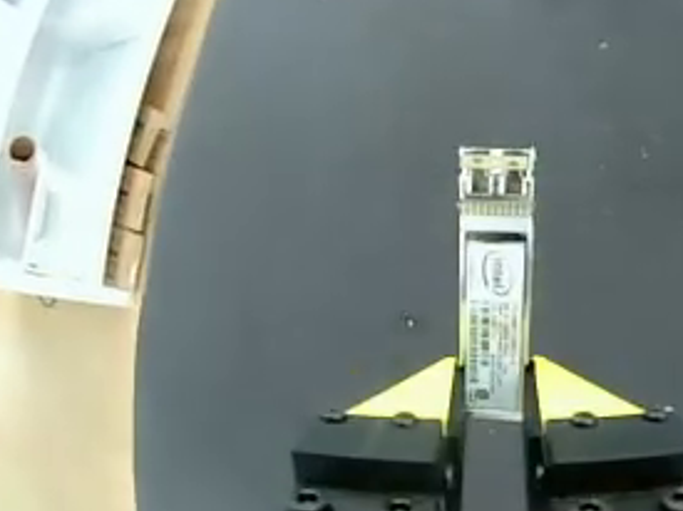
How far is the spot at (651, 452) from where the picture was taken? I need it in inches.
2.7

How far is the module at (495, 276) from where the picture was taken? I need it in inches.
4.1

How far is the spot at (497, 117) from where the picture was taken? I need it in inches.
9.1

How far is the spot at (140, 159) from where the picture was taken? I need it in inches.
59.2

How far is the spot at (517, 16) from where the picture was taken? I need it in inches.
9.1

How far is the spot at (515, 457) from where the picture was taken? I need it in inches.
8.2

